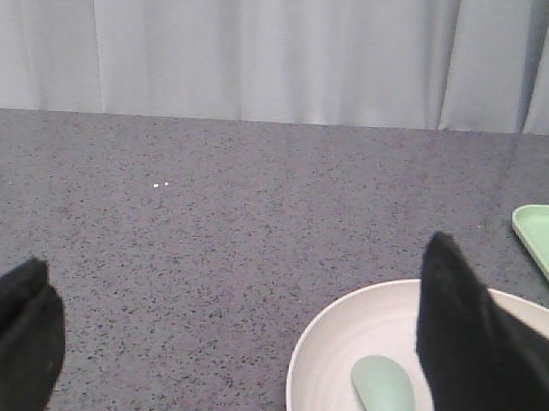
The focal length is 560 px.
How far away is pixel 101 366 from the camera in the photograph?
0.376 meters

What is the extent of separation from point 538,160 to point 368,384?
44.1cm

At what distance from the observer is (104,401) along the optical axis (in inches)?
13.93

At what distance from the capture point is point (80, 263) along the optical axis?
46.6cm

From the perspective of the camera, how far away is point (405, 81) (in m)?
0.718

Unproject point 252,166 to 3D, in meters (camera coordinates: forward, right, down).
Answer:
(0.629, -0.025, -0.044)

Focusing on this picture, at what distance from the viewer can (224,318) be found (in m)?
0.421

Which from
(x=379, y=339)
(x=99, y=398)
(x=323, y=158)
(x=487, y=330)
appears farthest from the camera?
(x=323, y=158)

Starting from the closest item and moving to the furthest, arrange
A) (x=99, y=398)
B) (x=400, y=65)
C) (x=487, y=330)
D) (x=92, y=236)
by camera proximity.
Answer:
(x=487, y=330)
(x=99, y=398)
(x=92, y=236)
(x=400, y=65)

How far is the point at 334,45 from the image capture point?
0.692m

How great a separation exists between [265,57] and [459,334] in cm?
64.2

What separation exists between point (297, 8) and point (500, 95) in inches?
11.07

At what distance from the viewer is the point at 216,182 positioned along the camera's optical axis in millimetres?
594

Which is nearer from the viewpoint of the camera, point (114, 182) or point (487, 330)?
point (487, 330)

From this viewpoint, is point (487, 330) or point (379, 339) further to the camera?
point (379, 339)

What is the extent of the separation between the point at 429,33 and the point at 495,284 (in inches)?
13.57

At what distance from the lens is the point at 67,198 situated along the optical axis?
21.72 inches

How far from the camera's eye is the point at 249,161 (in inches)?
25.18

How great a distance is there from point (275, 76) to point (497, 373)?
2.160 feet

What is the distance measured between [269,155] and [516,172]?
28.0cm

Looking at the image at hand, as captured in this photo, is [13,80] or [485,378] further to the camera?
[13,80]

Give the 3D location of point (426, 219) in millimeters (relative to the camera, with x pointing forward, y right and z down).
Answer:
(555, 148, 13)

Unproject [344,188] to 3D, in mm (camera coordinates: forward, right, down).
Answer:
(600, 74, -18)
